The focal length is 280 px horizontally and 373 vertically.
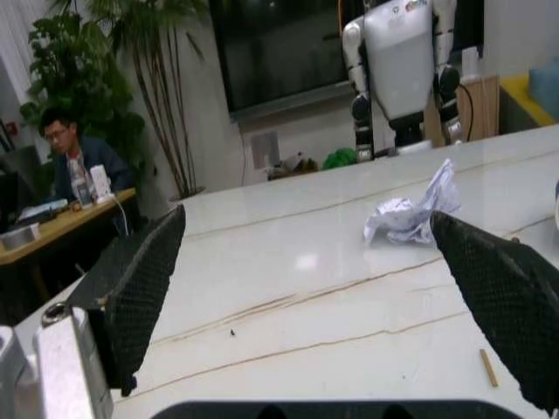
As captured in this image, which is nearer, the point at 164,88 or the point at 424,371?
the point at 424,371

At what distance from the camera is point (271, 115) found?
255.2 cm

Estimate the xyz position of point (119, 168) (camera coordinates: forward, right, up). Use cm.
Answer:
(223.1, -122.9, 25.9)

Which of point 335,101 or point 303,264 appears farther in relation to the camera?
point 335,101

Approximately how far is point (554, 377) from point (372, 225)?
427 millimetres

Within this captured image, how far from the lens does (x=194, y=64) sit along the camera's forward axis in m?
2.601

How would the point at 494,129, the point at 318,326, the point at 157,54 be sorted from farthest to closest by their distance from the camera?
the point at 157,54, the point at 494,129, the point at 318,326

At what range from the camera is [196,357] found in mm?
371

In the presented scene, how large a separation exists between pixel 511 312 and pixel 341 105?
2.454m

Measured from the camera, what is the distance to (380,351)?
1.000 ft

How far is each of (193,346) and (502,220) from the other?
0.499 m

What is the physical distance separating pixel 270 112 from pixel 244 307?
2.121 meters

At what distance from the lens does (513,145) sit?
724mm

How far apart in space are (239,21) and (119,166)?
1.304m

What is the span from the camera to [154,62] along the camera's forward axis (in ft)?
7.746

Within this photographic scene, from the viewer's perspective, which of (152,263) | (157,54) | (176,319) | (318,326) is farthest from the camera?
(157,54)

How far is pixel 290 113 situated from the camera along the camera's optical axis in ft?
8.224

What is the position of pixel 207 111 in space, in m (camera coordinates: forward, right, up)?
(2.685, -0.642, 0.712)

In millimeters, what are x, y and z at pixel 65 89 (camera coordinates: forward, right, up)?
(2385, -1767, 775)

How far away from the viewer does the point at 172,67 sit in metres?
2.476

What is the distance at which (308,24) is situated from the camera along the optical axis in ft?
7.252

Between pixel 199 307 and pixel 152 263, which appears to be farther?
pixel 199 307

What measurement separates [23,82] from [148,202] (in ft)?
4.117
